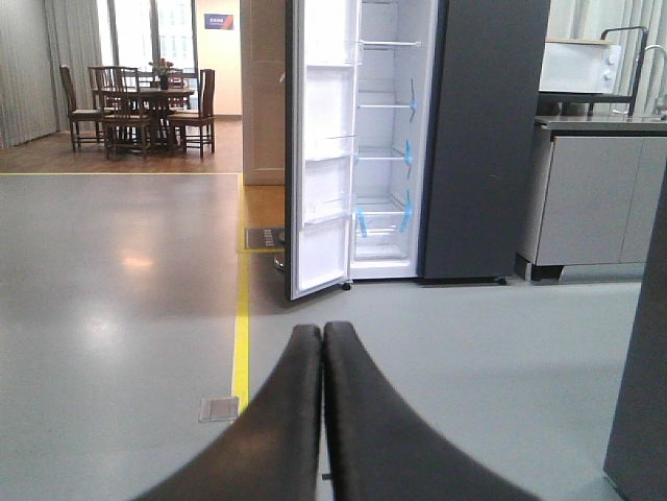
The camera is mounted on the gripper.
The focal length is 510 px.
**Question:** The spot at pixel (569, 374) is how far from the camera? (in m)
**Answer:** 1.82 m

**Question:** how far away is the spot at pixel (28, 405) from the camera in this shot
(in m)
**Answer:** 1.61 m

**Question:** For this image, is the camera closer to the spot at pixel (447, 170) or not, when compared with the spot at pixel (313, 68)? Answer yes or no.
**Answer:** No

